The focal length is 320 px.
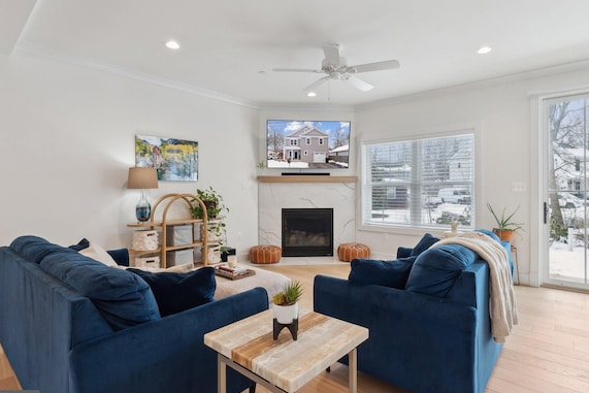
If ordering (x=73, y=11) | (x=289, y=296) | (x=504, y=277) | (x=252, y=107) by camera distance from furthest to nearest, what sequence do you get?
(x=252, y=107) → (x=73, y=11) → (x=504, y=277) → (x=289, y=296)

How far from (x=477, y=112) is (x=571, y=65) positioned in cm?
107

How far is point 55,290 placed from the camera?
1.37 meters

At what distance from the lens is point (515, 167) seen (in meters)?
4.14

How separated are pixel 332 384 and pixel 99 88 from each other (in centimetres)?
384

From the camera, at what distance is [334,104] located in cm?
550

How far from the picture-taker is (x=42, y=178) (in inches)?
132

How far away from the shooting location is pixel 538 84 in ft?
13.0

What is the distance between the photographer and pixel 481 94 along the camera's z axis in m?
4.37

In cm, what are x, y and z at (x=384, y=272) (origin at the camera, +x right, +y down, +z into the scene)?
(55, 46, 198)

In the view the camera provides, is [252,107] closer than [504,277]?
No

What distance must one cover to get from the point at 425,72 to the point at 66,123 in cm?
417

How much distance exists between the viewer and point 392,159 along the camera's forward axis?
5331 millimetres

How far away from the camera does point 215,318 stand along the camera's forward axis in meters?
1.62

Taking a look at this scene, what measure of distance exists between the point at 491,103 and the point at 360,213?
8.18ft

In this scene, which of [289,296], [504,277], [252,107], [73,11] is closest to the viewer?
[289,296]

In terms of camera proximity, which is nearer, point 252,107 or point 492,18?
point 492,18

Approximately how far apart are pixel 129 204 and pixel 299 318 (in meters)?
3.16

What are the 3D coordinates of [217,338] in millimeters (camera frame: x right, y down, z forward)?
(-328, 605, 1391)

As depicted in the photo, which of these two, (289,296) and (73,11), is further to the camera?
(73,11)

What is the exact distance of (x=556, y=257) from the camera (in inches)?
158

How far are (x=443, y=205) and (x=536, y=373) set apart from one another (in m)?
2.97

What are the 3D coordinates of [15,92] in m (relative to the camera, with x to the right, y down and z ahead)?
(-2.71, -1.01, 3.18)
